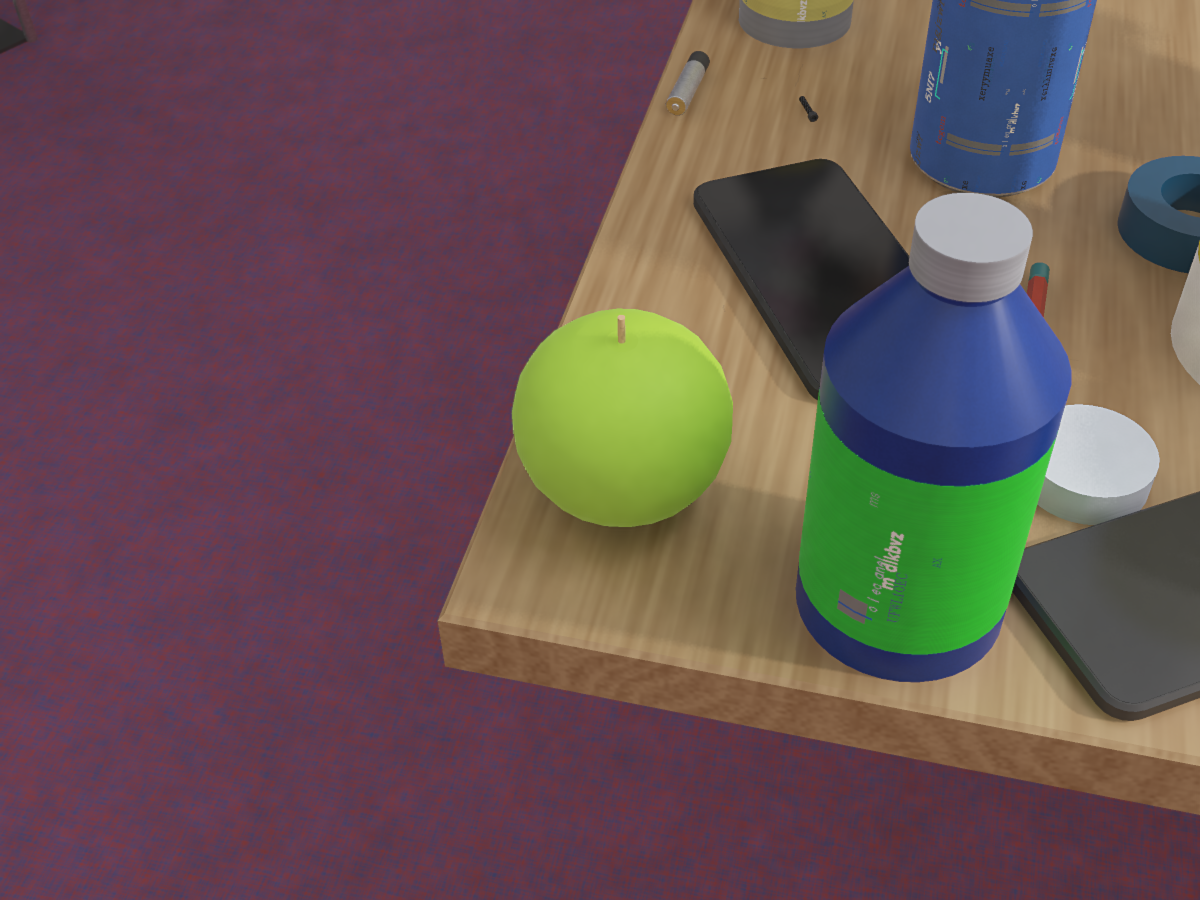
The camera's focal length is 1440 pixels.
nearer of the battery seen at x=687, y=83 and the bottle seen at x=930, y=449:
The bottle.
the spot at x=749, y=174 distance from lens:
65 cm.
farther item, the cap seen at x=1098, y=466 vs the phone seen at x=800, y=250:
The phone.
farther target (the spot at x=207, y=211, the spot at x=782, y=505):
The spot at x=207, y=211.
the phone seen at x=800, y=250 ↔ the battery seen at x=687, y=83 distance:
14 cm.
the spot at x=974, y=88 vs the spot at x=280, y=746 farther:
The spot at x=280, y=746.
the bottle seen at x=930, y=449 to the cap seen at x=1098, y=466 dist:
15 cm.
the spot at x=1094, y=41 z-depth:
74 cm.
